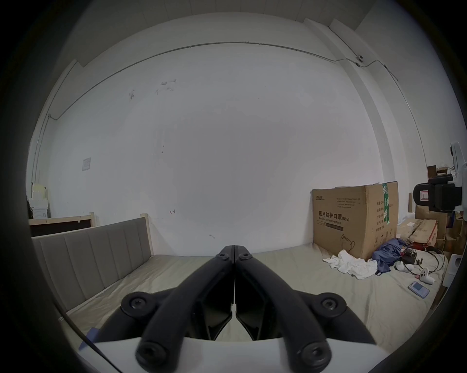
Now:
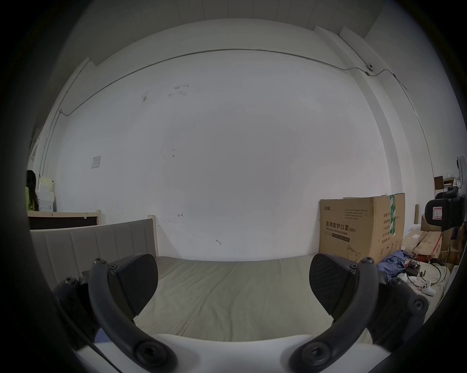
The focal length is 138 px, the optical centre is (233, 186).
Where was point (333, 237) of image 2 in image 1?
[326, 226]
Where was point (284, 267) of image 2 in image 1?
[279, 259]
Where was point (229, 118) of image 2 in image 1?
[217, 111]
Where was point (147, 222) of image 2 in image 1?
[139, 221]
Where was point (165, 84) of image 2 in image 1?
[152, 81]
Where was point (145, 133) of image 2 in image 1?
[133, 131]
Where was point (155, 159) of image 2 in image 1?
[144, 156]
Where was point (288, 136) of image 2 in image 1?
[278, 127]
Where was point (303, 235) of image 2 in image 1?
[296, 226]
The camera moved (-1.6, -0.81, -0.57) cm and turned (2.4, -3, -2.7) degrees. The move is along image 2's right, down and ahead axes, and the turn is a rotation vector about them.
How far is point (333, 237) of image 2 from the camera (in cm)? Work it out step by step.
Same point in image 1: (326, 226)
Lens distortion: too large to triangulate
Depth by eye ~ 85.9 cm
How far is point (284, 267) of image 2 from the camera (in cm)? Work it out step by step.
Same point in image 1: (279, 259)
Lens distortion: too large to triangulate
Depth by eye ~ 84.7 cm
